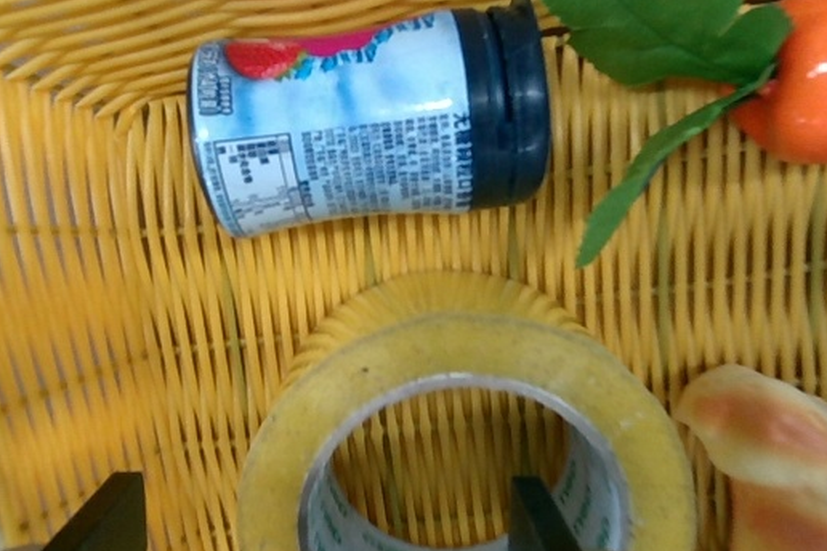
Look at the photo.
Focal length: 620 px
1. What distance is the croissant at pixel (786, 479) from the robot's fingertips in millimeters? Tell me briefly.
121mm.
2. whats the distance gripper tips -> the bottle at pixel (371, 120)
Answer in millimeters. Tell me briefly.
Around 96mm to the bottle at pixel (371, 120).
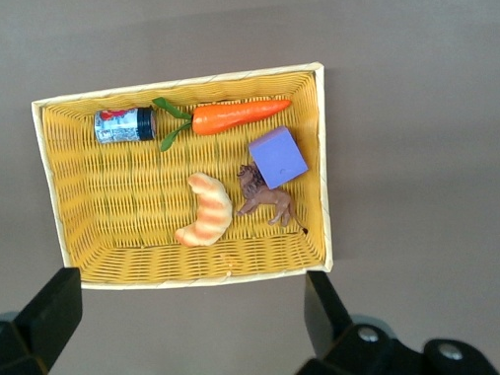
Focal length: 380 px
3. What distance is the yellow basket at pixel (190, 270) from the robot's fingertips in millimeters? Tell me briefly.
425mm.
